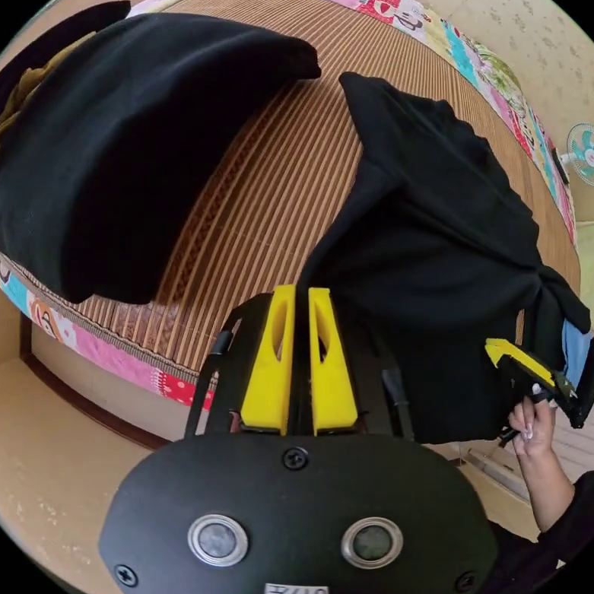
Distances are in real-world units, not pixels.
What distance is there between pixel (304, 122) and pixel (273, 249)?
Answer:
17.1 centimeters
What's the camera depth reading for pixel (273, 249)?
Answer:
21.9 centimeters
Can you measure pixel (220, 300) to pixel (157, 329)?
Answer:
8.0 centimeters
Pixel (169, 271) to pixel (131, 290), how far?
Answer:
4.6 centimeters
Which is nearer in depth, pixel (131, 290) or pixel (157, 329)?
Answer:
Pixel (131, 290)
